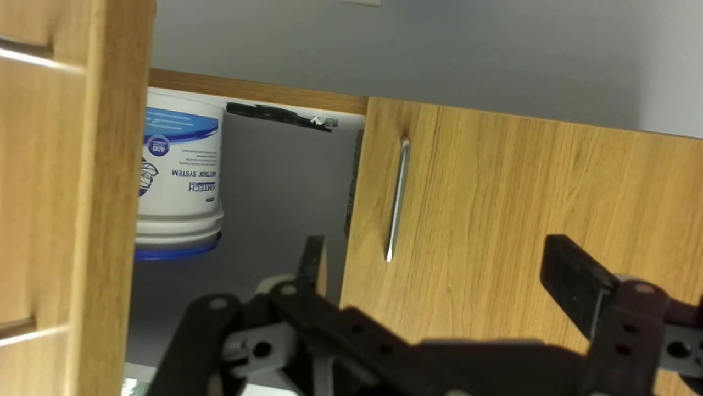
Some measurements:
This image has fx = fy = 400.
Input: Report the depth value at the white tub at (181, 164). [millimetres]
Output: In this image, the depth of the white tub at (181, 164) is roughly 471 mm.
Input: Report the depth value at the cupboard door at (494, 209). [millimetres]
Output: In this image, the depth of the cupboard door at (494, 209) is roughly 341 mm.
Input: Report the depth value at the metal handle at (397, 198). [millimetres]
Output: In this image, the depth of the metal handle at (397, 198) is roughly 329 mm.
Input: Report the depth value at the spot at pixel (473, 127). [millimetres]
Output: In this image, the depth of the spot at pixel (473, 127) is roughly 347 mm.
Input: Report the depth value at the spot at pixel (546, 184). [millimetres]
Output: In this image, the depth of the spot at pixel (546, 184) is roughly 339 mm.
Input: Report the depth value at the spot at pixel (215, 307). [millimetres]
Output: In this image, the depth of the spot at pixel (215, 307) is roughly 105 mm.
Input: What is the depth value of the spot at pixel (508, 177)? [millimetres]
Output: From the viewpoint of this photo, the spot at pixel (508, 177) is 341 mm away.
Input: What's the depth to the spot at pixel (546, 356)? [millimetres]
Output: By my estimate, the spot at pixel (546, 356) is 92 mm from the camera.
